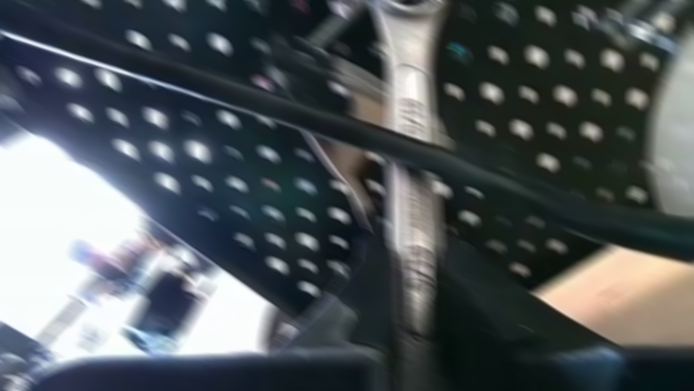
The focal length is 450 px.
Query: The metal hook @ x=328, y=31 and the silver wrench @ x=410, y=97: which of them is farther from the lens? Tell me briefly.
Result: The metal hook, by depth.
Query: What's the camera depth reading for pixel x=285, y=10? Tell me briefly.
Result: Roughly 194 mm from the viewpoint.
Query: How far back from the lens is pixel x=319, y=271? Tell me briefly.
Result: That's 261 mm.
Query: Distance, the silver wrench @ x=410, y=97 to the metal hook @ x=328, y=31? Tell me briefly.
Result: Best guess: 102 mm.
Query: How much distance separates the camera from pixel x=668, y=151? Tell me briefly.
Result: Around 115 mm.
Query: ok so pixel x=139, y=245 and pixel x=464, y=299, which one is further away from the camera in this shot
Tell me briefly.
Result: The more distant is pixel x=139, y=245.
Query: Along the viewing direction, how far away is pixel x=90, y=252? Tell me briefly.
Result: Approximately 2805 mm.
